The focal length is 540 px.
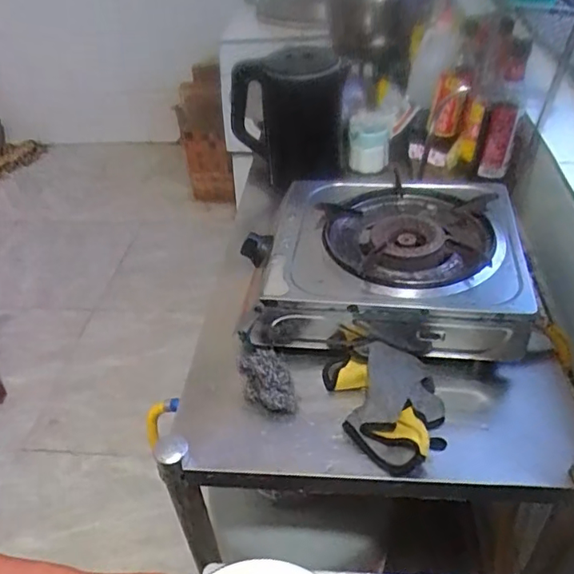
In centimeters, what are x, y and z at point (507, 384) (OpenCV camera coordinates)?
(27.9, 12.3, 69.0)

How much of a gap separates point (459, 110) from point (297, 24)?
127.0 centimetres

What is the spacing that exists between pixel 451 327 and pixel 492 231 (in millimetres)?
159

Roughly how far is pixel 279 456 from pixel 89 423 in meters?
1.109

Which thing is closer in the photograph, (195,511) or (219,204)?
(195,511)

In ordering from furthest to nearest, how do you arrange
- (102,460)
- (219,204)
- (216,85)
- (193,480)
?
(219,204) > (216,85) > (102,460) > (193,480)

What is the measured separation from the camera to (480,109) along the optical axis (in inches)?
37.11

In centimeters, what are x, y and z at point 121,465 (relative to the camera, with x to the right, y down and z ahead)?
(-44.9, 48.3, 147.2)

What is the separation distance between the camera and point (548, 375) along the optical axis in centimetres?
69.3

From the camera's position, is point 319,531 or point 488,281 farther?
point 319,531

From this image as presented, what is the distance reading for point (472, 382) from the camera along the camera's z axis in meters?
0.692

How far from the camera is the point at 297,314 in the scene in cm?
67.6

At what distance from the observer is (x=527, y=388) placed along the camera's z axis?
0.687 meters

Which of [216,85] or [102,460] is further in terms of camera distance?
[216,85]

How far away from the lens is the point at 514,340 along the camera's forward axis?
645 millimetres

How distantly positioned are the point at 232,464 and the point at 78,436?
1.073 metres

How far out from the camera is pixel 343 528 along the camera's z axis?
82.5 cm

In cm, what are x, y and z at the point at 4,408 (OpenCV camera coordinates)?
(-83.4, 35.8, 160.8)

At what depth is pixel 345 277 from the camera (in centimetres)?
68.3

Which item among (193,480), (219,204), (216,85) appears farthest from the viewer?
(219,204)

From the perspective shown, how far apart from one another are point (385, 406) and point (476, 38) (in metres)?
0.700

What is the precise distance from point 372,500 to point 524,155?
24.28 inches

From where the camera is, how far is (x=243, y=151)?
2123mm
